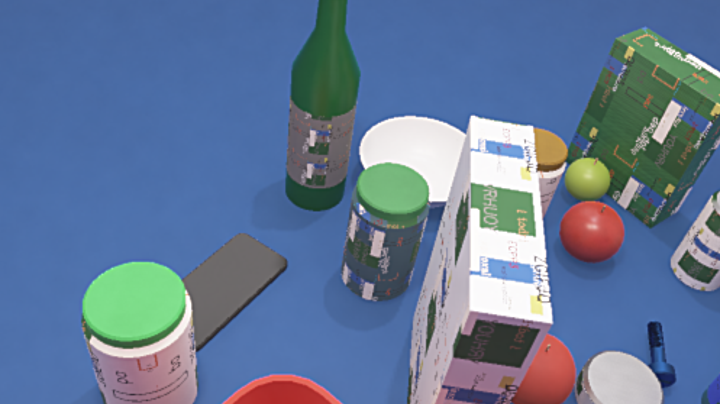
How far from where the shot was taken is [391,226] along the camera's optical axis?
2.266ft

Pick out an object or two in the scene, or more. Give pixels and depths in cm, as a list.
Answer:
- can (719,239): 78.6 cm
- phone (229,284): 76.6 cm
- box (655,123): 85.1 cm

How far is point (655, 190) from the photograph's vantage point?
88.7 centimetres

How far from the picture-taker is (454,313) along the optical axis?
1.606 feet

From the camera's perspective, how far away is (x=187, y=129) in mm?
951

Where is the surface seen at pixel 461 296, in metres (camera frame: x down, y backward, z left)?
(0.064, -0.470, -0.070)

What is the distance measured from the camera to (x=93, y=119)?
94.4cm

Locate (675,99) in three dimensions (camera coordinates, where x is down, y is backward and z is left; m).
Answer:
(-0.124, -0.816, -0.381)

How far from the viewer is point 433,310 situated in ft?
1.982

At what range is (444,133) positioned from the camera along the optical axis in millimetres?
952

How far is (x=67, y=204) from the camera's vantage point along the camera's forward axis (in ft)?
2.731
